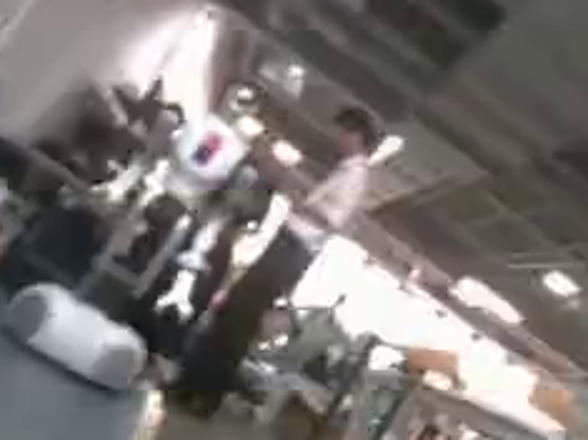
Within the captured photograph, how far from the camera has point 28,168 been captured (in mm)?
5306

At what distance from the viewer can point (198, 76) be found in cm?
780.5

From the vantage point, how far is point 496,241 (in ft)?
25.134

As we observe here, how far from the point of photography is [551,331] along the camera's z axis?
726.5 centimetres

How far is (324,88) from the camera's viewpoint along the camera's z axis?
7.906 metres

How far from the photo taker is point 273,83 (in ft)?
25.693

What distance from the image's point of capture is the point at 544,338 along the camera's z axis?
7.246 m

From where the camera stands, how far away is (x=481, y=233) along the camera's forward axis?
7635mm
